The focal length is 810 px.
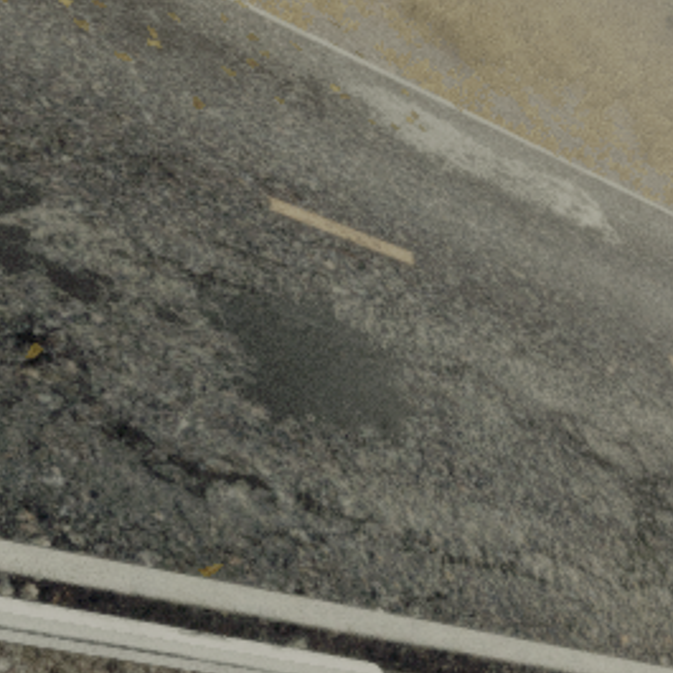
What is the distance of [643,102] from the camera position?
16.1 m

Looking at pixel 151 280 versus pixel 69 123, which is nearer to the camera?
pixel 151 280

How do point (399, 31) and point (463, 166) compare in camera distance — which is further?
point (399, 31)

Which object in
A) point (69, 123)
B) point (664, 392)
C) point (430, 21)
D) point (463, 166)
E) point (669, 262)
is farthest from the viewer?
point (430, 21)

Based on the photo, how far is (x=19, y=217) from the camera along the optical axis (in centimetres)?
529

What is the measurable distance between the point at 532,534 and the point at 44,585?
3.93 meters

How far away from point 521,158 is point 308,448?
266 inches

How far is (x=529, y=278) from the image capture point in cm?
907

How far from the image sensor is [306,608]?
4.83 metres

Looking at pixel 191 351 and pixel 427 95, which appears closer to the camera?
pixel 191 351

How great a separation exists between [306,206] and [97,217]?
220 cm

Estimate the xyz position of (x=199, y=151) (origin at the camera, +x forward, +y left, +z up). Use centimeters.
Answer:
(703, 120, 154)

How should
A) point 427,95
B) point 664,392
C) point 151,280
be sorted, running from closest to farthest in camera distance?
point 151,280, point 664,392, point 427,95

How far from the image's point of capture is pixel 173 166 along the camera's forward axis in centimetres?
667

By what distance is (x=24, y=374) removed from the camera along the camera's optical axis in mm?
4567

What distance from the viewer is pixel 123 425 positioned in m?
4.79

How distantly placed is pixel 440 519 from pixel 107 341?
8.84 feet

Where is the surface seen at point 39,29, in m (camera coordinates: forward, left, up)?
(6.81, 2.52, 2.56)

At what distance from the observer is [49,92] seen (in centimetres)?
633

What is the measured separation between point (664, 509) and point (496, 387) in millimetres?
1889

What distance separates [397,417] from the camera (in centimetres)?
639

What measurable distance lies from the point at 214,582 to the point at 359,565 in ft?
3.68

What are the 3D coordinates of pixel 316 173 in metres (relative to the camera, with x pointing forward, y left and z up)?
(7.92, 0.26, 1.46)
